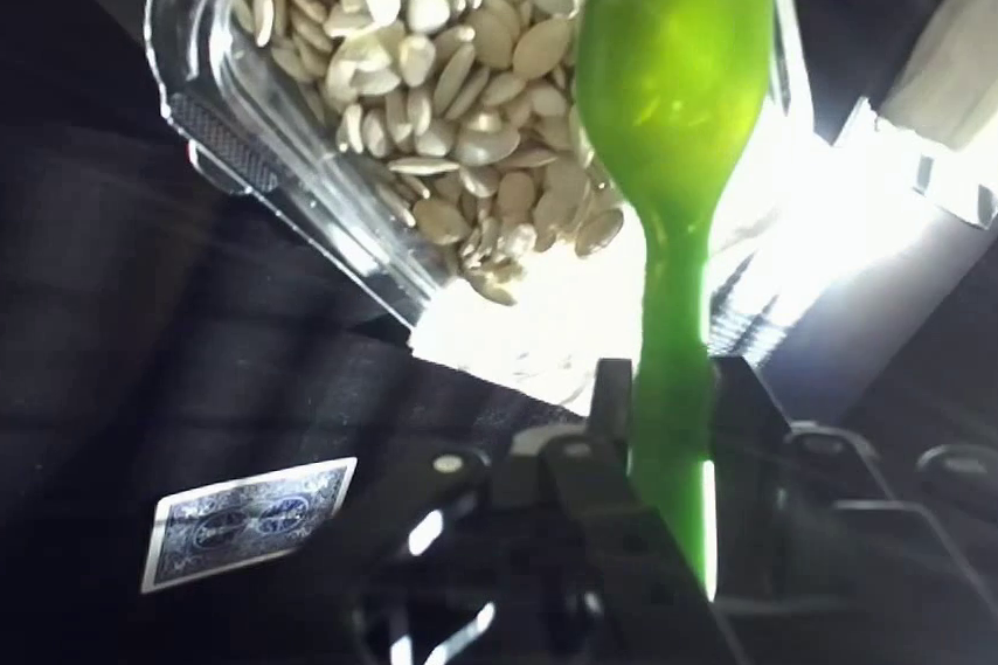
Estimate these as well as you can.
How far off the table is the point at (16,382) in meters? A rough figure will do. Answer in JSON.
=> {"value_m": 0.00}
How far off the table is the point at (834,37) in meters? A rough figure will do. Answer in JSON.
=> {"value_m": 0.02}
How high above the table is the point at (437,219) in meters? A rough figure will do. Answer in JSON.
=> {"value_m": 0.05}
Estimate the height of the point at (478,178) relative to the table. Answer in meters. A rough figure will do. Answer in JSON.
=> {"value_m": 0.05}
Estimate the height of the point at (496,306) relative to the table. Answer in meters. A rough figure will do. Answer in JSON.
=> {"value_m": 0.05}
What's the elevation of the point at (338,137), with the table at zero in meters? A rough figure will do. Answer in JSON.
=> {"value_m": 0.04}
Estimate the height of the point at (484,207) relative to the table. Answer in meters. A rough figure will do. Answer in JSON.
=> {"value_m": 0.05}
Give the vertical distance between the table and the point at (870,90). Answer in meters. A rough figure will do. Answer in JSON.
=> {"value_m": 0.04}
